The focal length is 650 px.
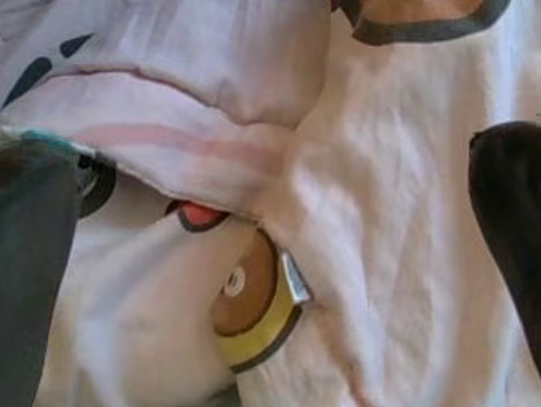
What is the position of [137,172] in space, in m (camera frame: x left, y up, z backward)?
(0.063, 0.014, -0.301)

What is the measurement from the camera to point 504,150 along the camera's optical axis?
0.09m

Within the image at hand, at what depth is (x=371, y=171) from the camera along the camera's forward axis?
26.3 cm

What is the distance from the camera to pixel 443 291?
266mm

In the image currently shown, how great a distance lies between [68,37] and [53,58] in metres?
0.01

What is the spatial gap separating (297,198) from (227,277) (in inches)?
2.20

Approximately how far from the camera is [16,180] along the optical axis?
0.257ft

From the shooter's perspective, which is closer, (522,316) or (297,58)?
(522,316)

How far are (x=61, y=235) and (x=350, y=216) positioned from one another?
0.588 feet

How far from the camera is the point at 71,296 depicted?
29.2cm

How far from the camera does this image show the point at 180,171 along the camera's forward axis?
12.05 inches

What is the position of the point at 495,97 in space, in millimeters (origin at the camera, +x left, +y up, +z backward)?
(-91, 43, -262)

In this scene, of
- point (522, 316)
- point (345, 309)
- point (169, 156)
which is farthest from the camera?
point (169, 156)

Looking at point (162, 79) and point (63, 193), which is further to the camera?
point (162, 79)

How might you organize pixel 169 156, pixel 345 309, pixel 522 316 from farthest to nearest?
pixel 169 156
pixel 345 309
pixel 522 316

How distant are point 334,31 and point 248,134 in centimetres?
6.4

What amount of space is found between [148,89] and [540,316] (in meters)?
0.26

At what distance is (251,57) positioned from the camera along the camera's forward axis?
33.0 cm

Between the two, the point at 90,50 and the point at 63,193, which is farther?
the point at 90,50

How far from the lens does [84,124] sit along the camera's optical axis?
0.30 metres

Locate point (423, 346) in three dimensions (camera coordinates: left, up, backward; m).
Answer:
(-0.063, -0.059, -0.265)

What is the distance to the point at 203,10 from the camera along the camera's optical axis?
13.28 inches

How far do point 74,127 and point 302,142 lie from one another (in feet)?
0.35
